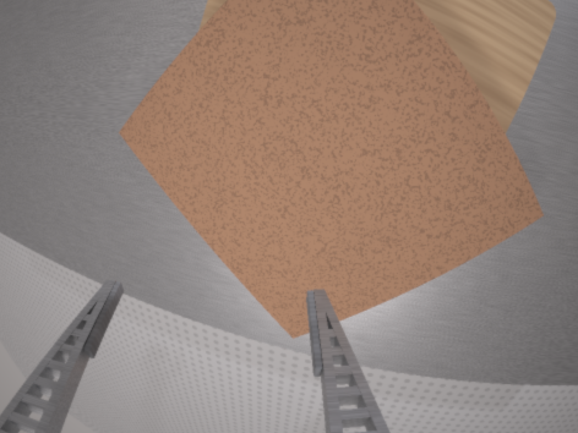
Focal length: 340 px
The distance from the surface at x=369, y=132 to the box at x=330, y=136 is 2.6cm.
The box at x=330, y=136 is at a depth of 21.8cm.
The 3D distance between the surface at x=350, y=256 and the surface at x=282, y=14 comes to 18.0cm.
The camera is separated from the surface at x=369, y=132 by 20.9cm.
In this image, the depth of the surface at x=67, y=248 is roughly 43.7cm.
